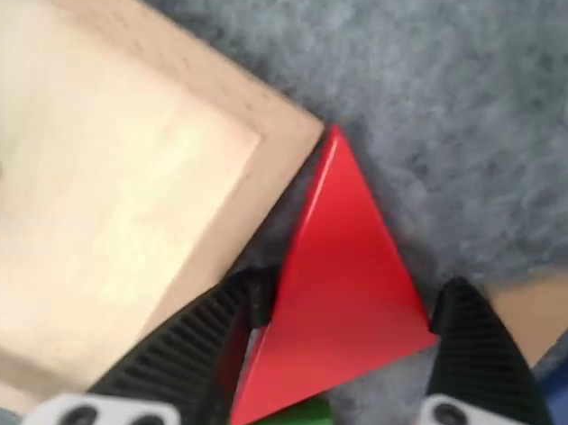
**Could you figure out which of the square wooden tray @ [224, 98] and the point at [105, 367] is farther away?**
the point at [105, 367]

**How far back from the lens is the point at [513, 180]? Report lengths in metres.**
about 0.104 metres

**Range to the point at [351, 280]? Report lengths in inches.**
about 4.2 inches

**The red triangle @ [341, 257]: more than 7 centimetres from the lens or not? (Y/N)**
Y

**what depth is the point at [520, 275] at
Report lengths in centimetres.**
about 11.4 centimetres

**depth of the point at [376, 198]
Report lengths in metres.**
about 0.107 metres

